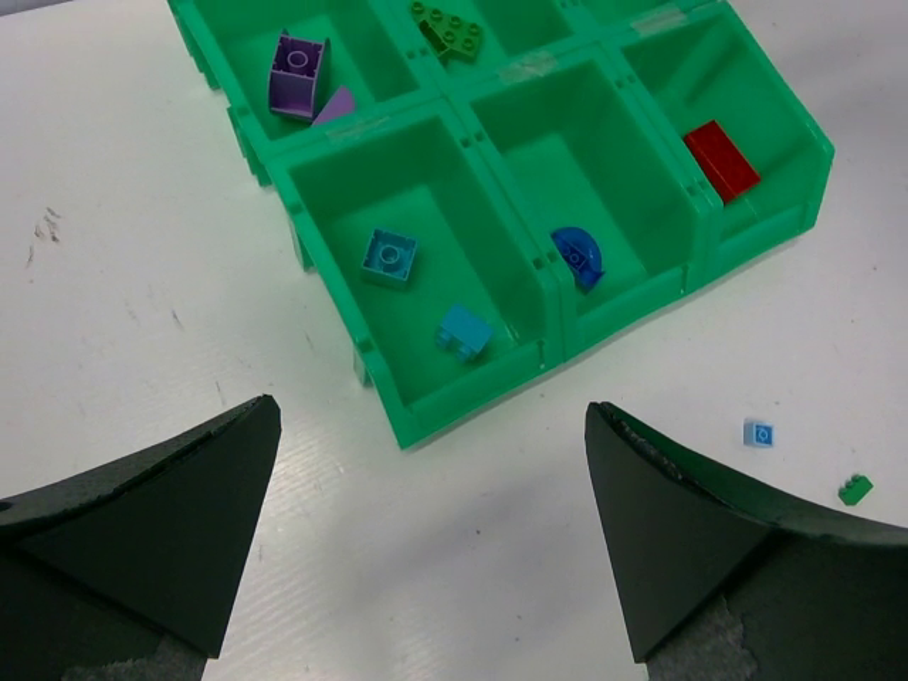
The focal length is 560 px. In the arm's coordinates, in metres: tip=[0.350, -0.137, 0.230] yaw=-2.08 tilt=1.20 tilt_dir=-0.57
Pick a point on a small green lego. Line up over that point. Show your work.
Small green lego: at (859, 485)
Going straight down, the gripper lands at: (392, 476)
Offset right in the picture ≈ 0.340 m
Offset up in the picture ≈ 0.001 m
Picture right, in the arm's axes = (cos(yaw), sin(yaw)) = (cos(-2.08), sin(-2.08)) = (-0.487, -0.873)
Picture up, in the arm's axes = (-sin(yaw), cos(yaw)) = (0.873, -0.487)
Move = offset right × picture right + offset up × picture up = 0.340 × (-0.487, -0.873) + 0.001 × (0.873, -0.487) = (-0.165, -0.297) m
Goal = tip + move = (0.350, -0.137) + (-0.165, -0.297) = (0.185, -0.434) m
Length of the move = √((-0.165)² + (-0.297)²) = 0.340 m
Lined up to begin with (within 0.02 m)? 0.340 ≥ 0.02, so no
